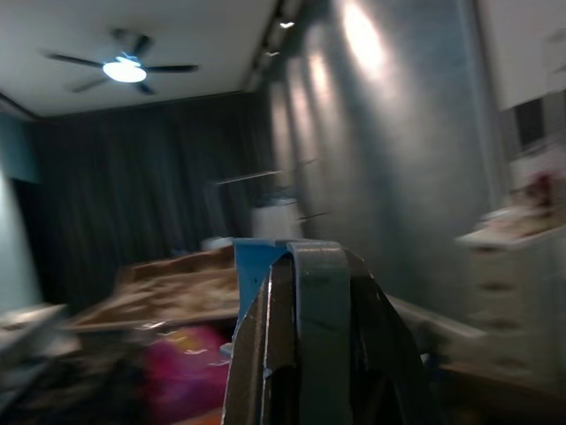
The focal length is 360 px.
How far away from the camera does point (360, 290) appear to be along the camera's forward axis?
0.256 feet

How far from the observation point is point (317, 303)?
0.246 feet

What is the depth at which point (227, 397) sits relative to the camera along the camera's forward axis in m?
0.065

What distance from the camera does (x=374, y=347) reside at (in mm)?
67

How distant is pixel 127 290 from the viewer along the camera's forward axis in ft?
2.572

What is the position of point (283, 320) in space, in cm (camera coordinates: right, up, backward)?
(0.0, -2.3, -7.3)

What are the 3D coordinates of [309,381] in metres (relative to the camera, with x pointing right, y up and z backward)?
(0.005, -0.033, -0.068)

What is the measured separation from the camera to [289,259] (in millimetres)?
91

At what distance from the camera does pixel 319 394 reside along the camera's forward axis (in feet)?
0.224

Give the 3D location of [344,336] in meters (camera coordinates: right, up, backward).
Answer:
(0.012, -0.026, -0.072)

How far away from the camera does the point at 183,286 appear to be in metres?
0.772

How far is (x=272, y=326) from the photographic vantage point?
2.82 inches
